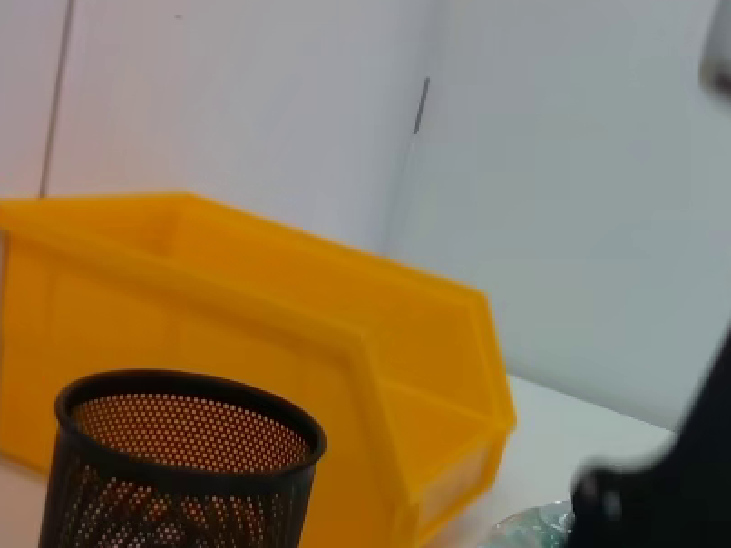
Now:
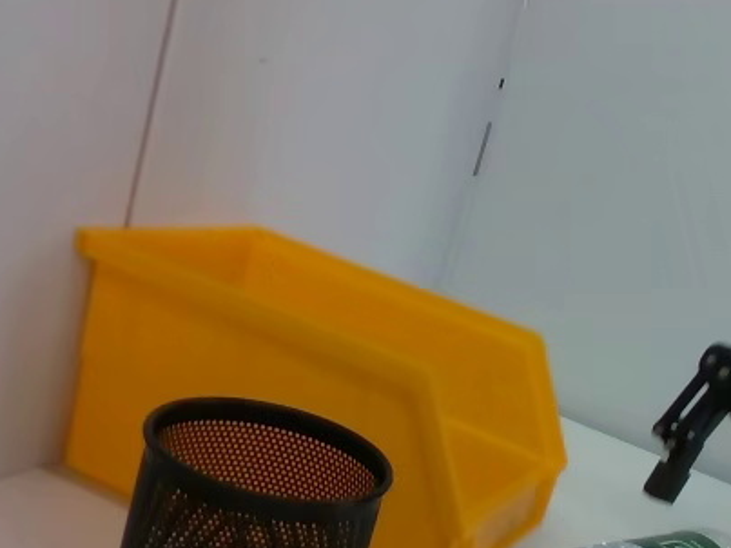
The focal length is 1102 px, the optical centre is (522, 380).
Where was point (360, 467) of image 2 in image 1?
[292, 435]
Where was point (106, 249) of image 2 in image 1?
[20, 221]
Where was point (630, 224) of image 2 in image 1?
[576, 177]
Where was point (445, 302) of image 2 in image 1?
[384, 262]
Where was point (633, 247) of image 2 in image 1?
[581, 201]
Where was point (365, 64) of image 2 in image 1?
[290, 18]
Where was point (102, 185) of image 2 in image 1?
[12, 154]
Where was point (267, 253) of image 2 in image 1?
[196, 219]
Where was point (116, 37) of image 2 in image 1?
out of view
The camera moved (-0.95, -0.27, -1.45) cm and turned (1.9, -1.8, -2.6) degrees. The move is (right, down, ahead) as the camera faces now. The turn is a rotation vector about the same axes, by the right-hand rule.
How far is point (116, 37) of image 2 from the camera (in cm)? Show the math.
In image 1: out of view, so can't triangulate
Estimated depth ~ 48.1 cm
